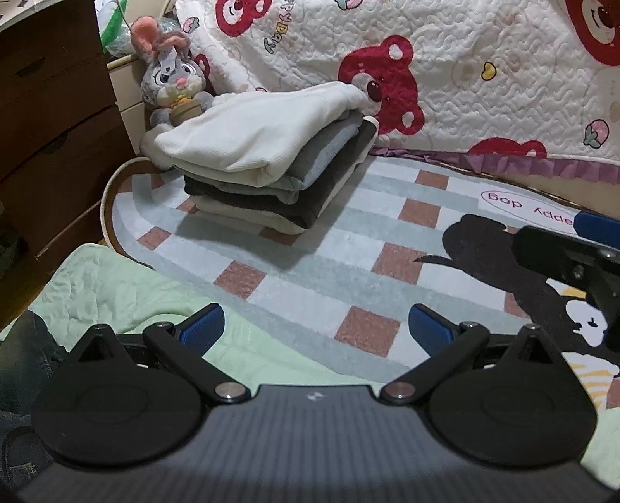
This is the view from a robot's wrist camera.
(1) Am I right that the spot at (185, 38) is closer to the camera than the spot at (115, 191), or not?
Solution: No.
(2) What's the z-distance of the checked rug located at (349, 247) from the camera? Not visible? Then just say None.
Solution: About 44.7 cm.
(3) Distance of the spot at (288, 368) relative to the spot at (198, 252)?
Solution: About 28.4 cm.
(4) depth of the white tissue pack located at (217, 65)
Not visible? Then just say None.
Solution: None
